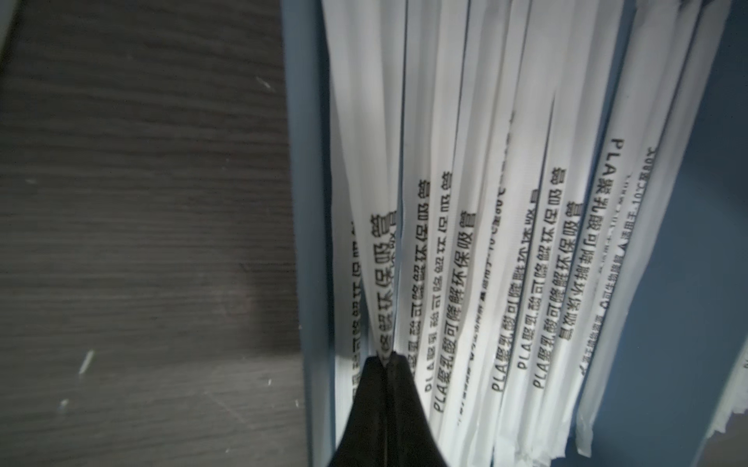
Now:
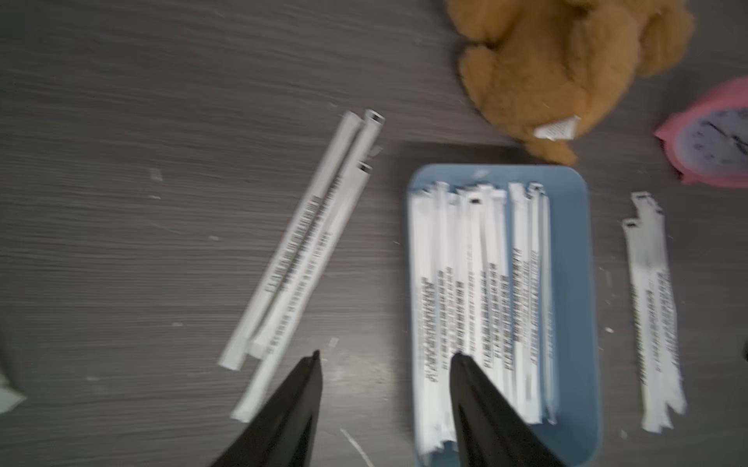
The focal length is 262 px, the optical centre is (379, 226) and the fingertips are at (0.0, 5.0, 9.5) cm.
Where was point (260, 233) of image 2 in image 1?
out of view
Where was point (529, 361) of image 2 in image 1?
[574, 372]
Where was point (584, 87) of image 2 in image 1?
out of view
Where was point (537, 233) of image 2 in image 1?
[668, 105]
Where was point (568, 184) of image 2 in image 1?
out of view
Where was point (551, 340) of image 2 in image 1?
[621, 337]
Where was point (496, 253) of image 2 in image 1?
[571, 150]
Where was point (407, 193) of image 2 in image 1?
out of view
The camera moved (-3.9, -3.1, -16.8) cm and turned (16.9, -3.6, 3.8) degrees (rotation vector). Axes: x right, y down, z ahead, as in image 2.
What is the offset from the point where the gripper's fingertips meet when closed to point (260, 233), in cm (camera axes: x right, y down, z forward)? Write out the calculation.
Same point in image 1: out of view, so can't triangulate
Estimated depth ~ 23.6 cm
Right of the camera = (x - centre x) * depth / focal length = (260 - 379) * 23.6 / 262 = -10.7 cm
Down from the camera = (y - centre y) * depth / focal length = (233 - 226) * 23.6 / 262 = 0.6 cm
From the fingertips = (right, down, depth) - fingertips = (-10.7, 0.6, 23.6) - (0.0, 5.0, 9.5) = (-10.7, -4.4, 14.1) cm
If I closed now, would that point be between the fingertips? no
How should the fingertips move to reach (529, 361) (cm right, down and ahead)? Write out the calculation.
Same point in image 1: (574, 372)
Lens distortion: small
With the camera's turn undone = (574, 372) rotated by (-16.9, 3.6, -3.8) degrees = (673, 492)
Parallax in x = 673 - 529 = 144 px
Pixels from centre = 673 - 379 = 294 px
Depth = (focal length * move right - pixels from centre * move ahead) / parallax = (262 * (-3.9) - 294 * (-16.8)) / 144 = (-1021.8 - (-4939.2)) / 144 = 3917.4 / 144 = 27.2 cm
Right of the camera ~ 15.5 cm
Down from the camera ~ 13.2 cm
From the fingertips = (right, down, depth) - fingertips = (15.5, 13.2, 27.2) - (0.0, 5.0, 9.5) = (15.5, 8.2, 17.7) cm
If I closed now, would that point be between the fingertips? no
